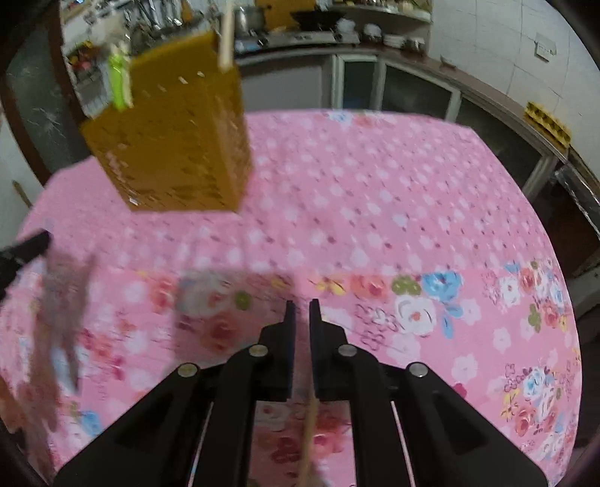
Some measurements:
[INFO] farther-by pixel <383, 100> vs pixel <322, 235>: 92.1 cm
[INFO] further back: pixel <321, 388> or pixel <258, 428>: Pixel <258, 428>
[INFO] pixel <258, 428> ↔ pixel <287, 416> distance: 2.2 cm
